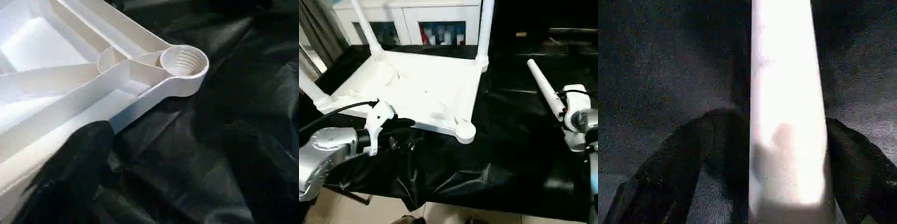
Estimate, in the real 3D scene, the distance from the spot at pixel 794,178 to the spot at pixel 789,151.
1.1 cm.
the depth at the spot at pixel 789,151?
7.4 cm.
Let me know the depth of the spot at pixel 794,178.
7.1 cm.
